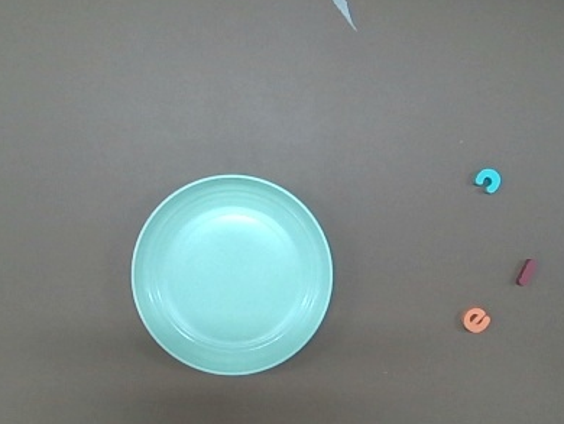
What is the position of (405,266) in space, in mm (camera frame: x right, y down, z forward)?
(126, 57, 580)

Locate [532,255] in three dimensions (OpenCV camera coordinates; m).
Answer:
(0.258, 0.045, 0.588)

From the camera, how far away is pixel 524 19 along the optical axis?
58.5 centimetres

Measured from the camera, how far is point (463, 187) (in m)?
0.583

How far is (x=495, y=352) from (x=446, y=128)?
0.238 meters

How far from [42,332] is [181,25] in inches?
13.43

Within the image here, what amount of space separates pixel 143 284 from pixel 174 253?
0.139ft

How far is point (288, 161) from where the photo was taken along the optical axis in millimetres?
572

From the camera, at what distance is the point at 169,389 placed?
1.856 feet

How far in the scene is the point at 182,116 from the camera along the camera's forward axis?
56.5 cm

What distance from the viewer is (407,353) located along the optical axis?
22.86 inches

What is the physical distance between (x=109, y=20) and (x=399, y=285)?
0.396m

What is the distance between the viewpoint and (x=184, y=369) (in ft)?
1.858

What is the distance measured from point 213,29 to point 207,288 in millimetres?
258

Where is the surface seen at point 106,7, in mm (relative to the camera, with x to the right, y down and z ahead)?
(-175, -202, 559)

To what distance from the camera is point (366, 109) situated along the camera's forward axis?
1.890 ft

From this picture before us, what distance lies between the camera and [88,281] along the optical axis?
0.560m

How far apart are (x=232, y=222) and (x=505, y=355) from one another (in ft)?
1.039
